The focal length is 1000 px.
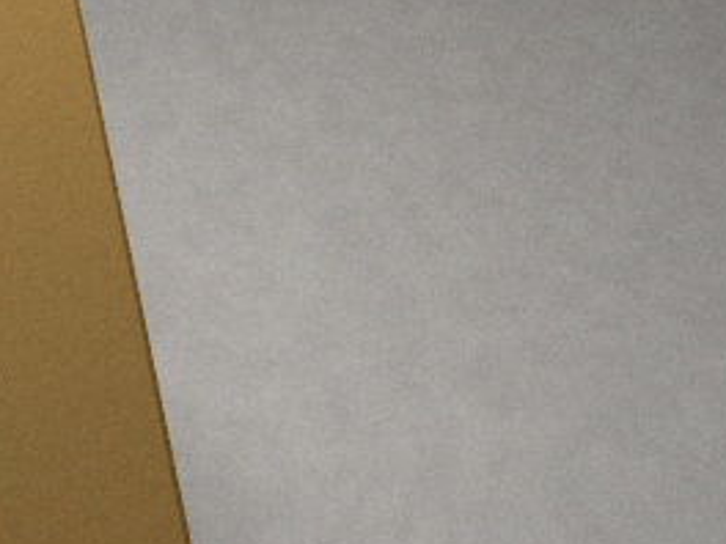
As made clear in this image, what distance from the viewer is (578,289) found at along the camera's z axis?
5.136 ft

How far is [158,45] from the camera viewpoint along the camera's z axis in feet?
5.78

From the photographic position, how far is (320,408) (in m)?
1.35

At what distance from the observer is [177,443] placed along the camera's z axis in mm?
1275
